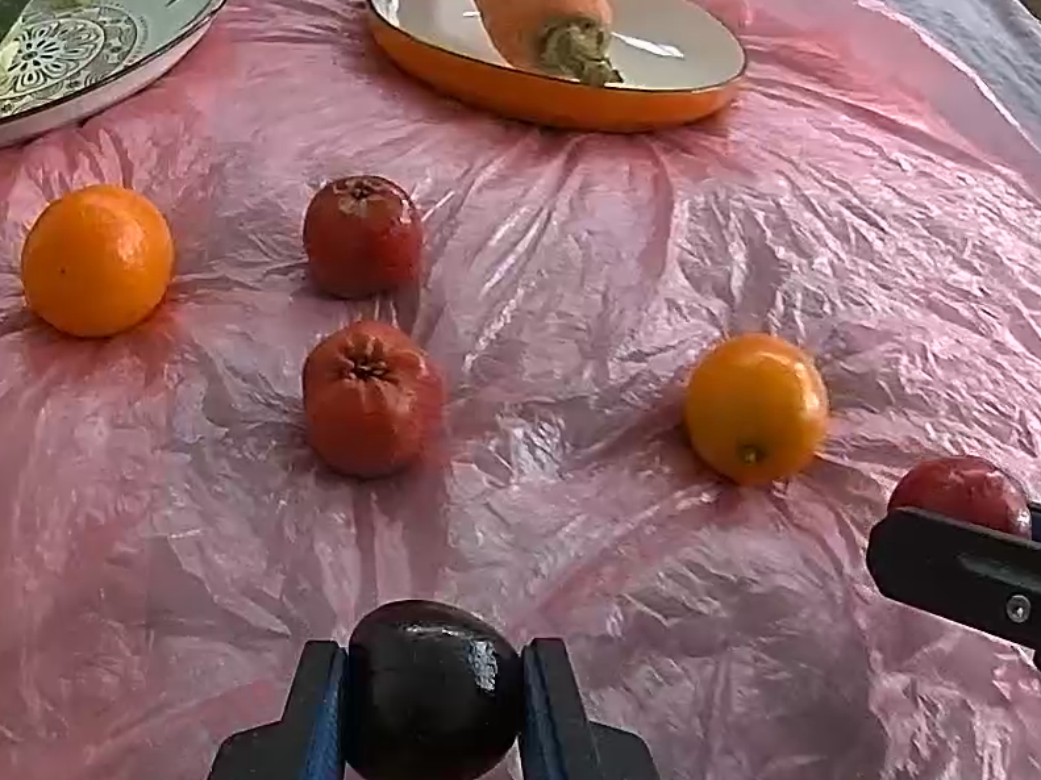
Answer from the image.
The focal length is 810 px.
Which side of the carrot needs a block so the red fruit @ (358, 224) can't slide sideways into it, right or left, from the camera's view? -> Left
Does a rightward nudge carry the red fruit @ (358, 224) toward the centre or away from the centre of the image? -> Toward the centre
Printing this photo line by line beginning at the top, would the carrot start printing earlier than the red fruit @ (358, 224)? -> Yes
